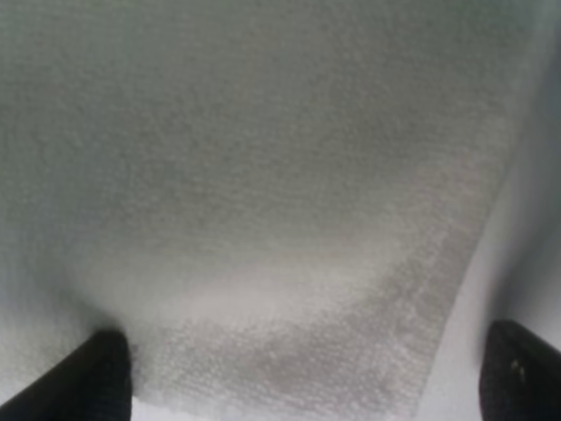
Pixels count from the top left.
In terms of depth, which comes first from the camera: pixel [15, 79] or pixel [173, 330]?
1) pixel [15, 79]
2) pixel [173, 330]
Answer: 1) pixel [15, 79]
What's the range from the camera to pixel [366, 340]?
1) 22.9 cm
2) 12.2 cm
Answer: 2) 12.2 cm
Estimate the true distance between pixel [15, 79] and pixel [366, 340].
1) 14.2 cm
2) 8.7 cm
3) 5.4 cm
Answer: 2) 8.7 cm
